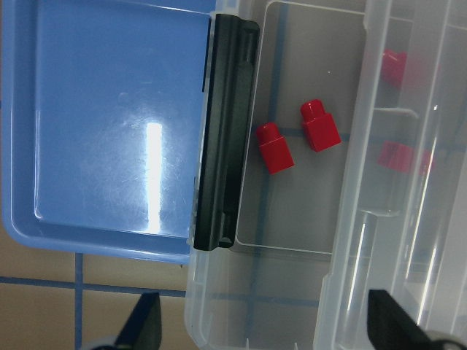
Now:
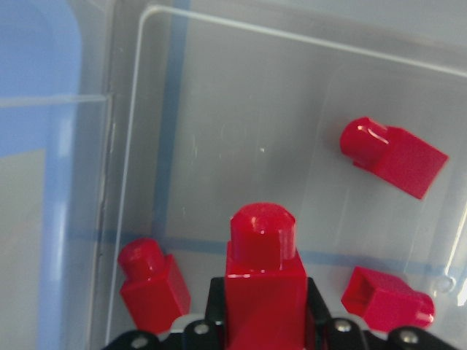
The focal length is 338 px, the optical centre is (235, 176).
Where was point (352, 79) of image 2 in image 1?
[376, 33]
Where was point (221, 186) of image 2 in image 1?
[305, 96]
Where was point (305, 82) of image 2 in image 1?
[350, 36]
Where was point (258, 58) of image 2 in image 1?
[325, 24]
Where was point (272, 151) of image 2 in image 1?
[333, 75]
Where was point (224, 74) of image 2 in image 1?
[307, 33]
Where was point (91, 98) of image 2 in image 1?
hidden
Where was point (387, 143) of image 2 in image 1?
[397, 61]
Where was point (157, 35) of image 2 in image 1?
[272, 14]
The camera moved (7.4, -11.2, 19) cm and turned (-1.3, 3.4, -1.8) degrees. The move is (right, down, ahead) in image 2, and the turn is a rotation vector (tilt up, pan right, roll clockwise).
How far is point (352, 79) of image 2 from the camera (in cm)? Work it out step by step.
Same point in image 1: (376, 33)
Lens distortion: small
With the camera's turn undone = (376, 33) rotated by (1.3, -3.4, 1.8) degrees = (359, 31)
Disparity in y = 31 − 79 = -48 px
Pixels from centre = 31 − 176 = -145 px
Depth = (focal length × move down − pixels from centre × move ahead) ÷ disparity = (338 × (-11.2) − (-145) × 19) ÷ (-48) = (-3785.6 − (-2755)) ÷ (-48) = -1030.6 ÷ (-48) = 21.5 cm
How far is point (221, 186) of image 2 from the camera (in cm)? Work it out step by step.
Same point in image 1: (305, 96)
Lens distortion: small
With the camera's turn undone = (305, 96) rotated by (1.3, -3.4, 1.8) degrees = (287, 91)
Disparity in y = 91 − 186 = -95 px
Pixels from centre = 91 − 176 = -85 px
Depth = (focal length × move down − pixels from centre × move ahead) ÷ disparity = (338 × (-11.2) − (-85) × 19) ÷ (-95) = (-3785.6 − (-1615)) ÷ (-95) = -2170.6 ÷ (-95) = 22.8 cm
